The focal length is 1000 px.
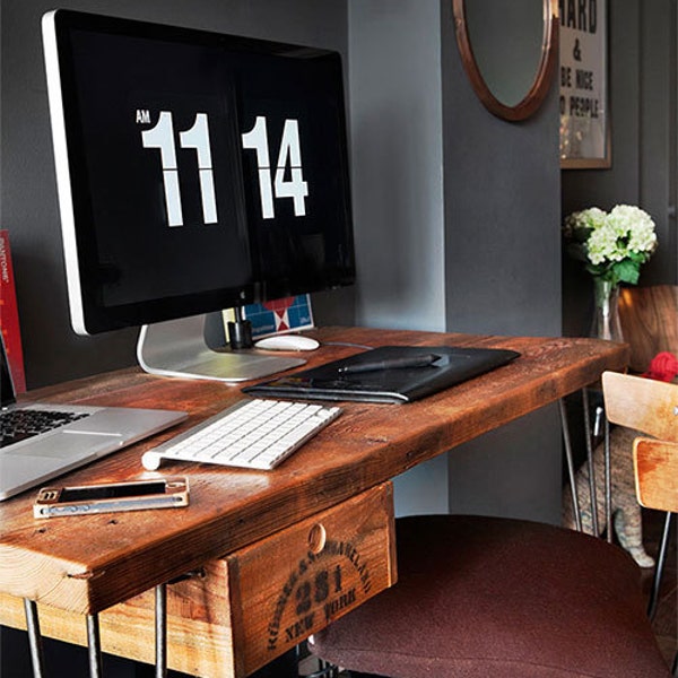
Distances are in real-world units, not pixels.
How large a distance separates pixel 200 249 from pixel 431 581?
1.90ft

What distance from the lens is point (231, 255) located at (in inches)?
60.3

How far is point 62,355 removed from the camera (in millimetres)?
1620

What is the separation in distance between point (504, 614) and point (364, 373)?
40cm

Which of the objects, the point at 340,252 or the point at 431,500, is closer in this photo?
the point at 340,252

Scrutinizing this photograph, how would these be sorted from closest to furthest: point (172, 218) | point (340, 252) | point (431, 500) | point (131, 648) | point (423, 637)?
point (131, 648) → point (423, 637) → point (172, 218) → point (340, 252) → point (431, 500)

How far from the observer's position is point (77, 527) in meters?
0.81

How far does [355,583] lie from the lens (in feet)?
3.34

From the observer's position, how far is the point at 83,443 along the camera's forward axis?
1.05 meters

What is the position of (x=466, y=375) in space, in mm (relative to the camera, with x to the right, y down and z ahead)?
(181, 52, 1415)

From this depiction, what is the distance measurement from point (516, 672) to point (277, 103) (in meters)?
0.96

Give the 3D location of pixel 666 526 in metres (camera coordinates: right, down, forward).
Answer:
(0.45, 0.26, 1.38)

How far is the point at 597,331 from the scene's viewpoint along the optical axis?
2.95m

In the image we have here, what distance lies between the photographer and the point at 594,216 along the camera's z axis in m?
2.91

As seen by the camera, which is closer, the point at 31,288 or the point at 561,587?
the point at 561,587

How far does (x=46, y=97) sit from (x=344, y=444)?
0.84 meters

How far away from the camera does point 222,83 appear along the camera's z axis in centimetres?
150

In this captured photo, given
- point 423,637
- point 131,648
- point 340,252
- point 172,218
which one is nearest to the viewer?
point 131,648

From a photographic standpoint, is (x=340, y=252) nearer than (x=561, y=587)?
No

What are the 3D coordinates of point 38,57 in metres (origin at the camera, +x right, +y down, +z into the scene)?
(-0.47, -0.44, 1.55)

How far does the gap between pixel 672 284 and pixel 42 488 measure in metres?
3.27

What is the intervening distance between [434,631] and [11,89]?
100cm

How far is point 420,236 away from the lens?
2111mm
